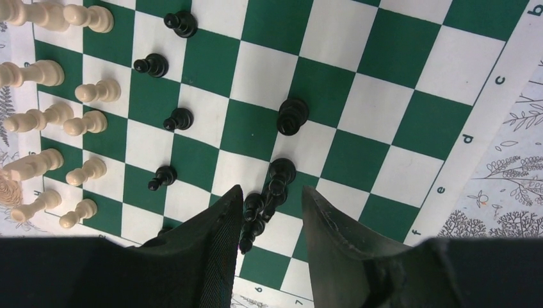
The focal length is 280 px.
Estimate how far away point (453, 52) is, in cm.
15.9
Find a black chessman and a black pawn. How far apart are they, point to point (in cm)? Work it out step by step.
Black chessman: at (164, 178), depth ≈ 20.6 cm
Black pawn: at (153, 65), depth ≈ 17.7 cm
Gap across the image ≈ 7.4 cm
Depth gap = 20.6 - 17.7 = 2.9 cm
Distance = sqrt(gap across the image^2 + depth gap^2) = sqrt(7.4^2 + 2.9^2) = 7.9 cm
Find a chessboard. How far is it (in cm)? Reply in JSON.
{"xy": [408, 70], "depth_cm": 16.6}
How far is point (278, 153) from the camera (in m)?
0.195
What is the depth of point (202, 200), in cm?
21.8
